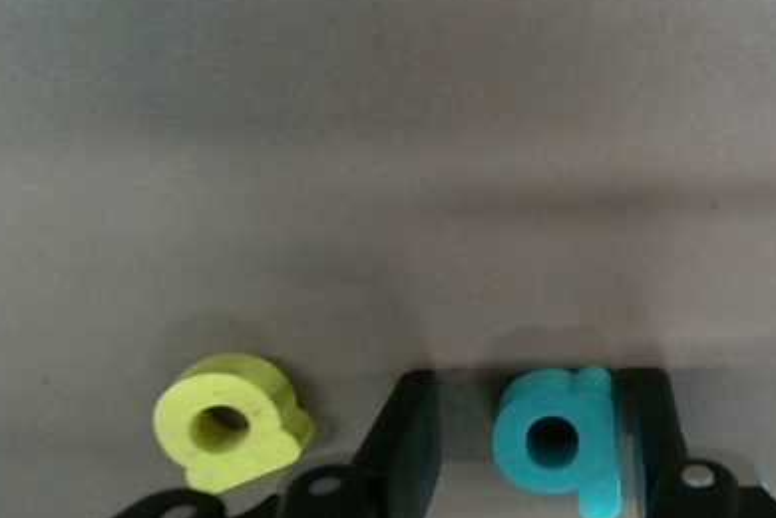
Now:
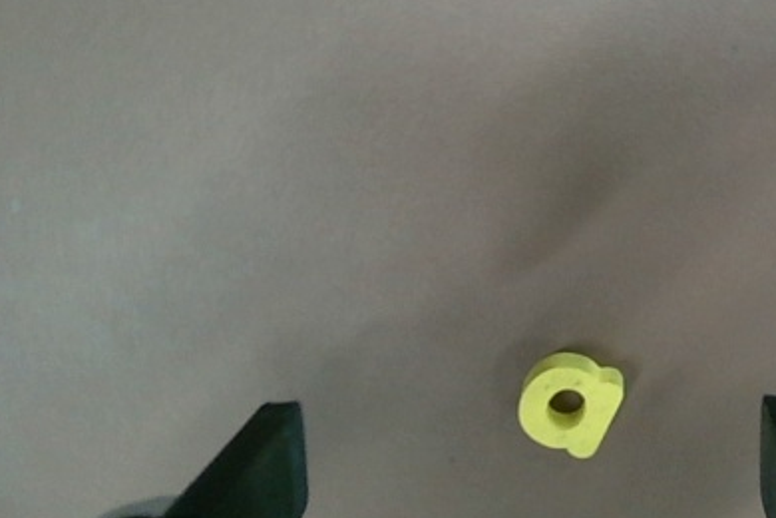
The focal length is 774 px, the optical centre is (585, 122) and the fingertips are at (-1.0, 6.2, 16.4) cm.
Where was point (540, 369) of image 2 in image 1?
[227, 365]
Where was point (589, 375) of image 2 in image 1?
[276, 412]
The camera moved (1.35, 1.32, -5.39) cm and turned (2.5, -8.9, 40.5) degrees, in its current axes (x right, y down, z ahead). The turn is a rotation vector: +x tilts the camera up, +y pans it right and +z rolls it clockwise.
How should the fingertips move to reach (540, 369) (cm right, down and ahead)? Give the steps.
Match in image 1: (227, 365)
Lens distortion: small
With the camera's turn undone = (227, 365) rotated by (-2.5, 8.9, -40.5) degrees = (594, 523)
Shift in y = 523 - 369 = 154 px
Pixels from centre = 523 - 122 = 401 px
Depth = (focal length · move down - pixels from centre · move ahead) / shift = (774 · 1.32 - 401 · (-5.39)) / 154 = (1021.68 - (-2161.39)) / 154 = 3183.07 / 154 = 20.7 cm
Right of the camera = (x - centre x) · depth / focal length = (540 - 585) · 20.7 / 774 = -1.2 cm
Down from the camera = (y - centre y) · depth / focal length = (369 - 122) · 20.7 / 774 = 6.6 cm
Offset = (right, down, depth) - fingertips = (-1.2, 6.6, 20.7) - (-1.0, 6.2, 16.4) = (-0.2, 0.4, 4.3) cm
Is that point where the fingertips would close? no
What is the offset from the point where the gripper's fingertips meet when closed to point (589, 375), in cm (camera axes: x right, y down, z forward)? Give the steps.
Match in image 1: (276, 412)
Lens distortion: small
With the camera's turn undone = (276, 412) rotated by (-2.5, 8.9, -40.5) degrees = (661, 532)
Shift in y = 532 - 375 = 157 px
Pixels from centre = 532 - 122 = 410 px
Depth = (focal length · move down - pixels from centre · move ahead) / shift = (774 · 1.32 - 410 · (-5.39)) / 157 = (1021.68 - (-2209.9)) / 157 = 3231.58 / 157 = 20.6 cm
Right of the camera = (x - centre x) · depth / focal length = (589 - 585) · 20.6 / 774 = 0.1 cm
Down from the camera = (y - centre y) · depth / focal length = (375 - 122) · 20.6 / 774 = 6.7 cm
Offset = (right, down, depth) - fingertips = (0.1, 6.7, 20.6) - (-1.0, 6.2, 16.4) = (1.1, 0.5, 4.2) cm
Is that point where the fingertips would close? no
